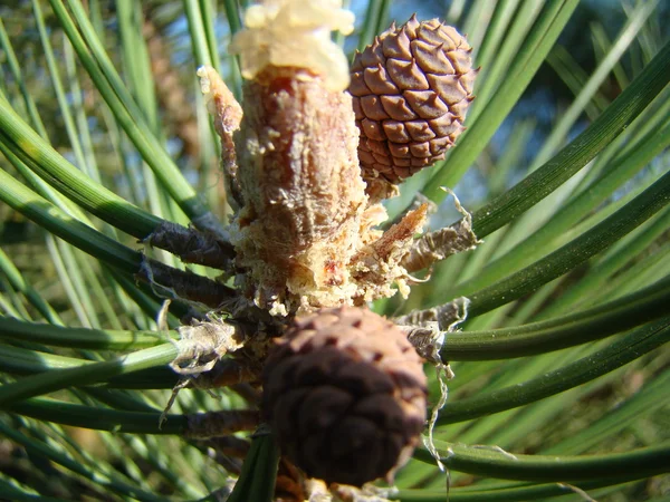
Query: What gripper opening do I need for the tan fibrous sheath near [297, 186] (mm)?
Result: 12 millimetres
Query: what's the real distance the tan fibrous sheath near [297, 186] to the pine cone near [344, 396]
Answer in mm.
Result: 21 millimetres
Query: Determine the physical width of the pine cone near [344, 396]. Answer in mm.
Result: 14 millimetres
